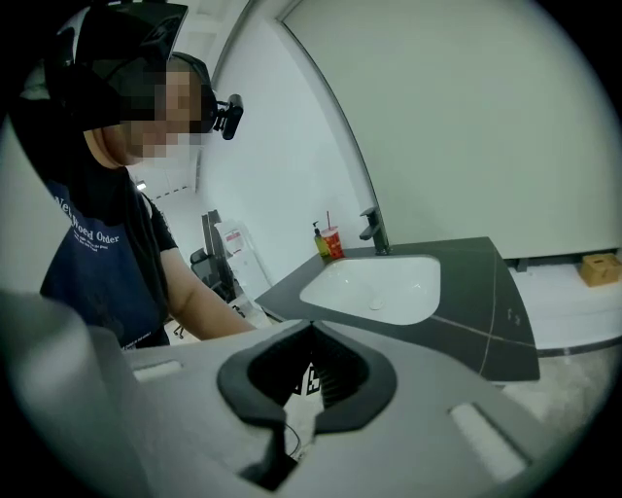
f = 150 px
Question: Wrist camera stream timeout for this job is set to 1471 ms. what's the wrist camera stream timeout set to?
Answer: The stream timeout is set to 1471 ms.

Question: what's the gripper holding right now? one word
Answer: Nothing

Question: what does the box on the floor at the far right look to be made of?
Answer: It looks like brown cardboard.

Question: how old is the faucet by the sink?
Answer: Can't tell the faucet's age from a photo.

Question: Which sits further from the lens, the sink at (373, 283) or pixel (197, 204)?
Answer: pixel (197, 204)

Question: Estimate the camera's range to pixel (400, 142). I need it in cm. Just the number.
Answer: 50.6

Question: From the camera's point of view, how much farther is the red cup at (334, 241) than the faucet at (371, 228)? I need it in cm. Just the number.
Answer: 16.2

